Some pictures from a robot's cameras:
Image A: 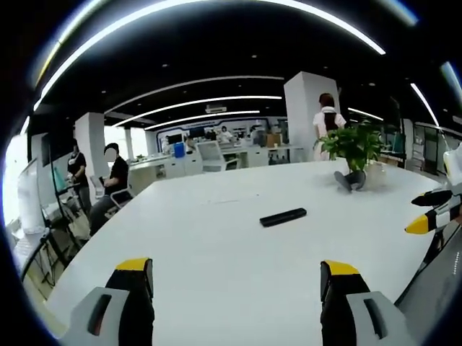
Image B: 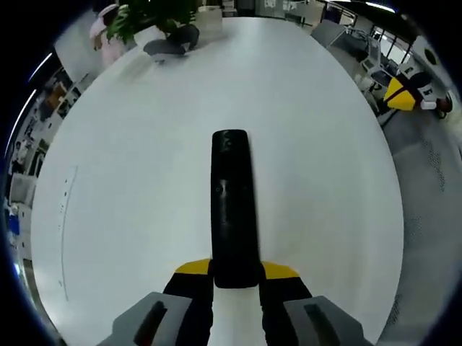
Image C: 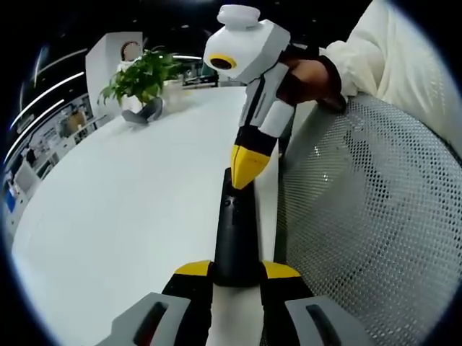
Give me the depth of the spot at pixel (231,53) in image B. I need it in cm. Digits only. 26.0
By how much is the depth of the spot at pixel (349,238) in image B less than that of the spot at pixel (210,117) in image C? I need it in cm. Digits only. 31.2
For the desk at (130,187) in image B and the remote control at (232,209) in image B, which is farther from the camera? desk
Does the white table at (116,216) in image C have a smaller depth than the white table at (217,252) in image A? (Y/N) Y
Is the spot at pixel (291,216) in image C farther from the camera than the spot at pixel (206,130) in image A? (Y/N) N
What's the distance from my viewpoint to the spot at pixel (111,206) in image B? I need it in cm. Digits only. 14.5
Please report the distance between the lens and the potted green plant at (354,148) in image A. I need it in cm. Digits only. 54.5
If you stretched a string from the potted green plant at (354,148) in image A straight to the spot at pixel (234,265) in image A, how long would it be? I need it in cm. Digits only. 69.1
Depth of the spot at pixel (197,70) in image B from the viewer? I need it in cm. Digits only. 23.4
